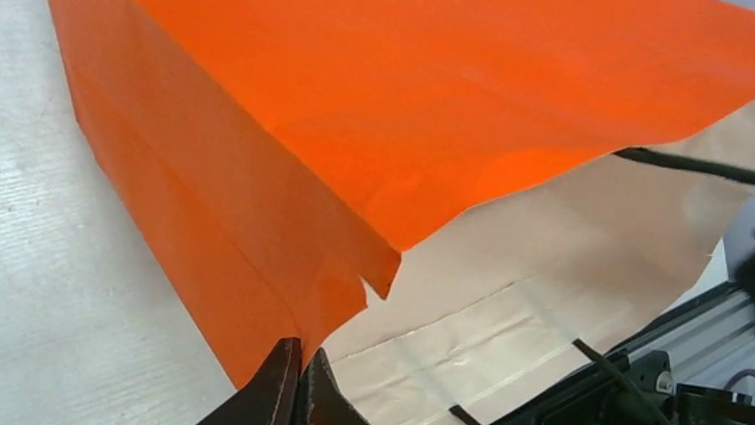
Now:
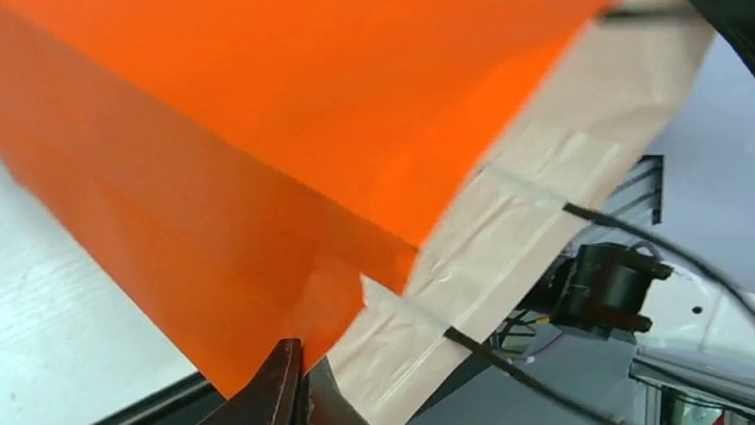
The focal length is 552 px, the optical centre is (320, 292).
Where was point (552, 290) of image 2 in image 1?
out of view
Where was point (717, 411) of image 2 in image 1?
out of view
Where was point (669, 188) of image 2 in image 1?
out of view
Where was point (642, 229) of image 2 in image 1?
[750, 361]
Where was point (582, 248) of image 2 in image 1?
[686, 386]
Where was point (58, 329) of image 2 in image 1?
out of view
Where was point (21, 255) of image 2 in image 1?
[121, 394]
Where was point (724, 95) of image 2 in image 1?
out of view
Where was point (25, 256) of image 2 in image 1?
[125, 395]
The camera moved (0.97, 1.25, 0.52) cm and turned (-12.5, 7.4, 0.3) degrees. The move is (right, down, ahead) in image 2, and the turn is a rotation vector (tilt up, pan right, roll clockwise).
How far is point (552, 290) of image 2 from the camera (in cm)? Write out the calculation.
Match in image 1: out of view, so can't triangulate
Depth ~ 49.6 cm
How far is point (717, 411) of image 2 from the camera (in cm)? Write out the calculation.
Match in image 1: out of view, so can't triangulate
Depth ~ 98.8 cm
